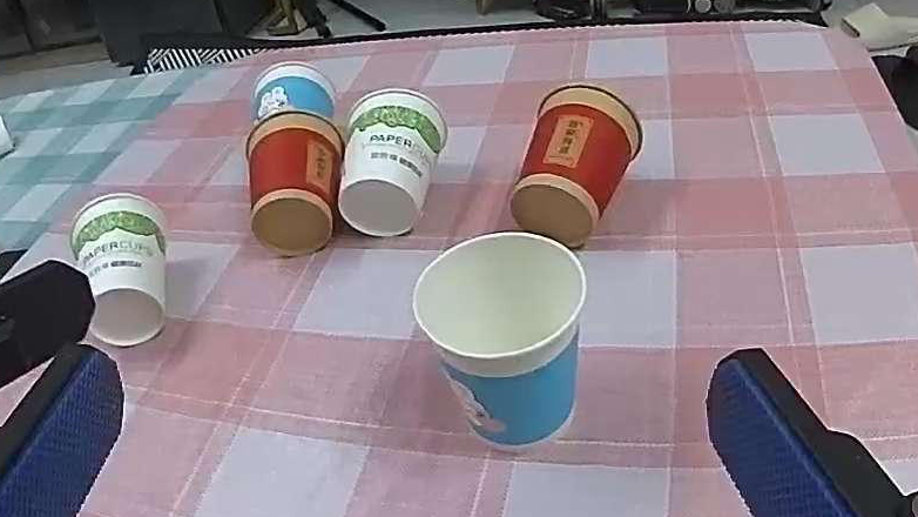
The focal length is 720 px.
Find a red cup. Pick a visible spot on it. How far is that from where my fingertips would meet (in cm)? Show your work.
Where the fingertips would meet: at (418, 357), depth ≈ 12.9 cm
Red cup: at (576, 163), depth ≈ 41.2 cm
Forward = object depth - fingertip depth = 41.2 - 12.9 = 28.3 cm
Right of the fingertips ≈ 9.4 cm
Down from the fingertips ≈ -3.3 cm
Distance = sqrt(forward^2 + right^2 + down^2) = sqrt(28.3^2 + 9.4^2 + (-3.3)^2) = 30.0 cm
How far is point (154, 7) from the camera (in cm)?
213.5
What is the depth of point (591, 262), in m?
0.418
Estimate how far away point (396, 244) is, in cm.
47.1
